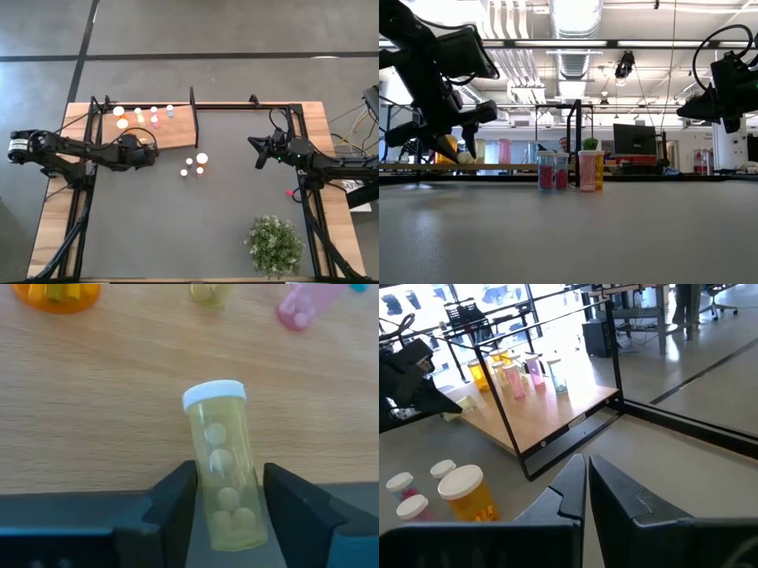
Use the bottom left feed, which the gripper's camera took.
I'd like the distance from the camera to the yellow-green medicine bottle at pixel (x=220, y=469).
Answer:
9.4 centimetres.
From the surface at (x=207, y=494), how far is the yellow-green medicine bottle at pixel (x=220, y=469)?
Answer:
1.1 centimetres.
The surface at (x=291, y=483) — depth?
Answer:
8.1 centimetres.
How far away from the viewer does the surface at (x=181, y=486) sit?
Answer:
8.1 centimetres.
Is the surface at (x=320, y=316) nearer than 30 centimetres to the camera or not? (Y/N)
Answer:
Y.
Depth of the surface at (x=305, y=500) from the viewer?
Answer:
6.9 centimetres.
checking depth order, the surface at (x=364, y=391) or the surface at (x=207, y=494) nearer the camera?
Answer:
The surface at (x=207, y=494).
